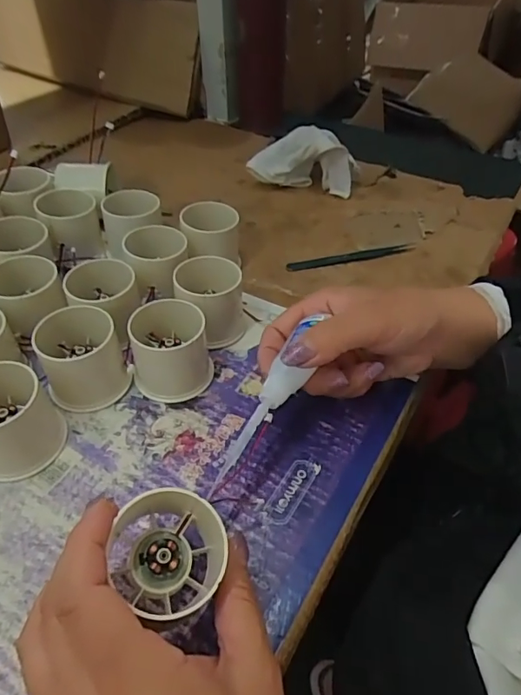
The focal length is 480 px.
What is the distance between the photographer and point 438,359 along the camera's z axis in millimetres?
314

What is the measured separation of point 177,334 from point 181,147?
0.365m

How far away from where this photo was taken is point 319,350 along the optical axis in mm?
264

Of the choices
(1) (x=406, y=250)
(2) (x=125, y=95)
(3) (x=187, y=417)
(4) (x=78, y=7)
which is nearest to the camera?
(3) (x=187, y=417)

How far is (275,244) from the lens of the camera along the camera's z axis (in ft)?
1.552

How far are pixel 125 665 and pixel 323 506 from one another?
5.76 inches

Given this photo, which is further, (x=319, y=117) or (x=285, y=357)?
(x=319, y=117)

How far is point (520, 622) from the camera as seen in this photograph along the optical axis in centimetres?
26.4

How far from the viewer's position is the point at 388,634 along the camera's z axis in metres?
0.314

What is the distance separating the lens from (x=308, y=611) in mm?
247

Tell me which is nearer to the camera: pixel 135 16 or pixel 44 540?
pixel 44 540

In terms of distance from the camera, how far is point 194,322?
34.7 centimetres

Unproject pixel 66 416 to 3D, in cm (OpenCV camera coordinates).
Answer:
(-13.0, 4.6, 32.3)

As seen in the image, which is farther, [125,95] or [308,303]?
[125,95]

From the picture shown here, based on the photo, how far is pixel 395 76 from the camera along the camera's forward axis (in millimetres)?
2169

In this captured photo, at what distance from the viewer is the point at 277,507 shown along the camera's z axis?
0.282 metres

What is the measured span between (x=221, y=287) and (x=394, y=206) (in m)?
0.264

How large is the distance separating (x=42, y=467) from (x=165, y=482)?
7.8cm

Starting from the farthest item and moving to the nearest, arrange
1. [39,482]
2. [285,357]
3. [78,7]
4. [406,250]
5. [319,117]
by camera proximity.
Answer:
[319,117] → [78,7] → [406,250] → [39,482] → [285,357]

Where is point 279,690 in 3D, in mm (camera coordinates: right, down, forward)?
(7, 131, 185)

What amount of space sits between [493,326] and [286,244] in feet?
0.744

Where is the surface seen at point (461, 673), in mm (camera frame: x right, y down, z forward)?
(122, 198, 293)

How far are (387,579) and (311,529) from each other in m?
0.100
